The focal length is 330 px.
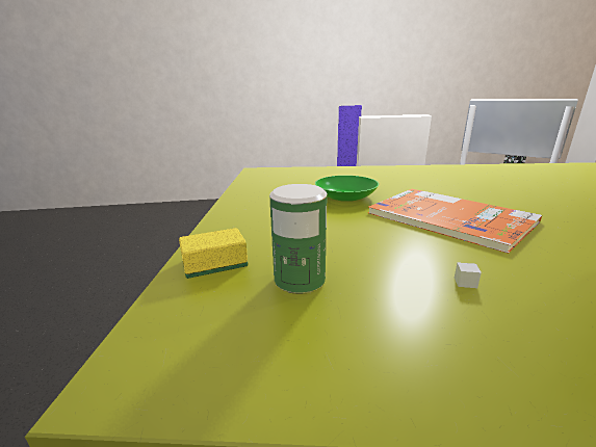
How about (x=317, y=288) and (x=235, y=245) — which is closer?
(x=317, y=288)

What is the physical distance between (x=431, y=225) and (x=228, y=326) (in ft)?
1.271

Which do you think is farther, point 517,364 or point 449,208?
point 449,208

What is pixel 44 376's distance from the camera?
1156 millimetres

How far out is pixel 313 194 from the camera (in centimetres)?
36.7

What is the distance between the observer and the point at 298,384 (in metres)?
0.279

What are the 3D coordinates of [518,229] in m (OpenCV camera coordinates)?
(0.350, 0.010, 0.540)

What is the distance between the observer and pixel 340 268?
0.459 meters

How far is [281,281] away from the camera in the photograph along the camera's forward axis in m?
0.401

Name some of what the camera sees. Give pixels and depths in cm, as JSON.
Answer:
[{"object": "sponge", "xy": [213, 252], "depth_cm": 44.0}, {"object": "book", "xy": [459, 218], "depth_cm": 58.6}, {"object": "block", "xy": [467, 274], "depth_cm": 40.7}, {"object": "can", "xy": [299, 237], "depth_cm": 37.0}]

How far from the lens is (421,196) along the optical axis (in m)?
0.702

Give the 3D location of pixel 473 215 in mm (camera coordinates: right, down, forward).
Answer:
(309, -13, 598)

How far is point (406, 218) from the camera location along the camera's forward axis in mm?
601

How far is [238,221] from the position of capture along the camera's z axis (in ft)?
2.055

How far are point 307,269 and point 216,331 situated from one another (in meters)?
0.121

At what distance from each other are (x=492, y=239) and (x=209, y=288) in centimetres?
41.7

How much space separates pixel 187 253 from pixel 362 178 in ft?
1.606

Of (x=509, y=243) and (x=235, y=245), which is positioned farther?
(x=509, y=243)
